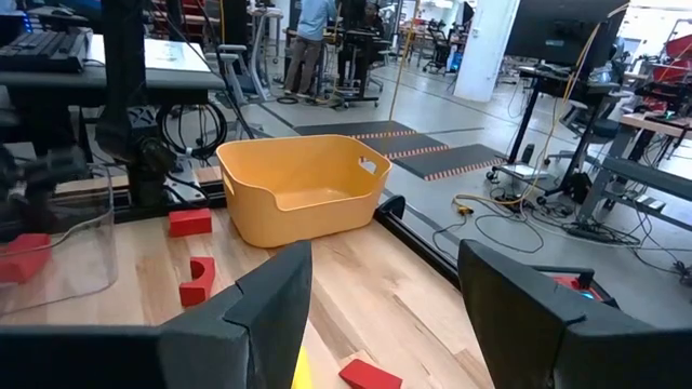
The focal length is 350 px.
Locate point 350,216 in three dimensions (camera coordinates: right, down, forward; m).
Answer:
(-0.001, 0.035, 0.598)

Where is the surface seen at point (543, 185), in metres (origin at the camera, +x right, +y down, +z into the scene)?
(1.759, -0.100, 3.196)

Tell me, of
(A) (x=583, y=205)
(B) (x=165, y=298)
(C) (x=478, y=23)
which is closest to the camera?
(B) (x=165, y=298)

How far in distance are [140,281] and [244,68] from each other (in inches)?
124.62

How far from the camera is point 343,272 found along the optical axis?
529mm

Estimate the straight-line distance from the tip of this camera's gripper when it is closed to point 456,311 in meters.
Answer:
0.427

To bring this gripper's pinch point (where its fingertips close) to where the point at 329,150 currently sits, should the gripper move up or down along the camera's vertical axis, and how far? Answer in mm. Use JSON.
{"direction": "up", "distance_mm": 110}

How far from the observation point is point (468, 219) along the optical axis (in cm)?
261.3

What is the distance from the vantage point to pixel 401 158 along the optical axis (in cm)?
357.6

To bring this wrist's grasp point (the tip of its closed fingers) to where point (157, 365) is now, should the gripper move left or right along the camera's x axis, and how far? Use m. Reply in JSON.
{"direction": "left", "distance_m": 0.031}

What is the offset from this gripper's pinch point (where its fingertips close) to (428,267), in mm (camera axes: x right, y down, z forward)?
(115, 97, 459)

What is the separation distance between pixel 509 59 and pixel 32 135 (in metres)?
5.999

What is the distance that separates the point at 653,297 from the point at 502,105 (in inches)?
153.49

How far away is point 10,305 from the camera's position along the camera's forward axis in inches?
15.66

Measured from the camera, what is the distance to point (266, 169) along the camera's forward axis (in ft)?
2.151

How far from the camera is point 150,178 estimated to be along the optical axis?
0.578 m

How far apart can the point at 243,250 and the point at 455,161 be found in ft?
11.174

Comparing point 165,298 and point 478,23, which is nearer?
point 165,298

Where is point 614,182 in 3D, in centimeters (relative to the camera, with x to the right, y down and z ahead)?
(211.6, -11.4, 278.9)

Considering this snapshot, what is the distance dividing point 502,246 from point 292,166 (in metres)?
2.035

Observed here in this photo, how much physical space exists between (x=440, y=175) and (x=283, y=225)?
2.930m

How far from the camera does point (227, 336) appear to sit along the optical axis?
55mm

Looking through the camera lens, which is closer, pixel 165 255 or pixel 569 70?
pixel 165 255

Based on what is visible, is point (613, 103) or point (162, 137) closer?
point (162, 137)

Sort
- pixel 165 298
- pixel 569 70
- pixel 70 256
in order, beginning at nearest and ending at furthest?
1. pixel 165 298
2. pixel 70 256
3. pixel 569 70

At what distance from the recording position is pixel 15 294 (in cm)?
41.2

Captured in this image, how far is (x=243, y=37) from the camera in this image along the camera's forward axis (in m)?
3.500
